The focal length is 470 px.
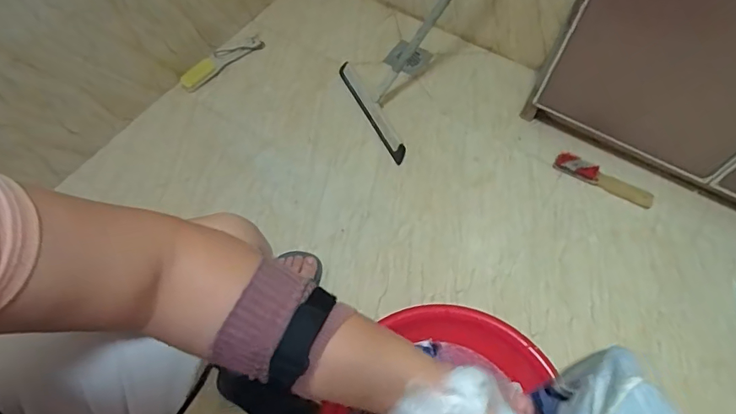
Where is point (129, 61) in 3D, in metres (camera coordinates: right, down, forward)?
(-0.527, -0.322, 1.038)

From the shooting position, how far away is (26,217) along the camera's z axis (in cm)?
24.8

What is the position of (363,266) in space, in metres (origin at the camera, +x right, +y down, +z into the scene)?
(-0.009, 0.115, 0.910)

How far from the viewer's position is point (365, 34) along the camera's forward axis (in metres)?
1.205

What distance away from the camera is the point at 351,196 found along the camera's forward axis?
986 mm

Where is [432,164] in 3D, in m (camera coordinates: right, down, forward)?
(0.143, -0.094, 1.042)

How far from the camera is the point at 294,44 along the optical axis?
1.183 metres

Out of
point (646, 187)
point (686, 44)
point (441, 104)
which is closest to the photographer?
point (686, 44)

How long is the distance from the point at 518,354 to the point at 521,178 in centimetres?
43.4

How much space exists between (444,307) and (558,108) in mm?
542

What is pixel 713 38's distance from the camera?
866 mm

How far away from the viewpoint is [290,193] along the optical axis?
3.344 feet

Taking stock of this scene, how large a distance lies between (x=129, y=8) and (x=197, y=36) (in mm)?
188

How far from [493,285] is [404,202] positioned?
0.803 ft

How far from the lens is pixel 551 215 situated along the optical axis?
38.39 inches

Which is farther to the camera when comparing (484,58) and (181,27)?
(484,58)

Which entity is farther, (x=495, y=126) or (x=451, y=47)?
(x=451, y=47)

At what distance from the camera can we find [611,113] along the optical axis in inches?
38.92

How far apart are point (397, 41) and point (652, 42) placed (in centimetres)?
57.3

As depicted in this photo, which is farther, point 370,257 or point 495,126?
point 495,126

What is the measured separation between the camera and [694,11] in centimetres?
83.1

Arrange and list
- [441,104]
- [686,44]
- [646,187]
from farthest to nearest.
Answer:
[441,104]
[646,187]
[686,44]

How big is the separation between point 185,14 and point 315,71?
318 millimetres
